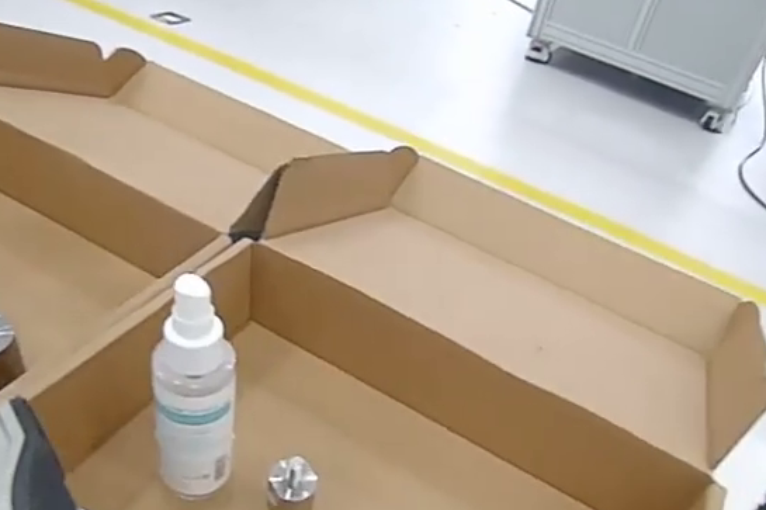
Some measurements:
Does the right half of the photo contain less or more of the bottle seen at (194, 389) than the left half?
less
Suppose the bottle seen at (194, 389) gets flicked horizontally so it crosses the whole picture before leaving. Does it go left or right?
right
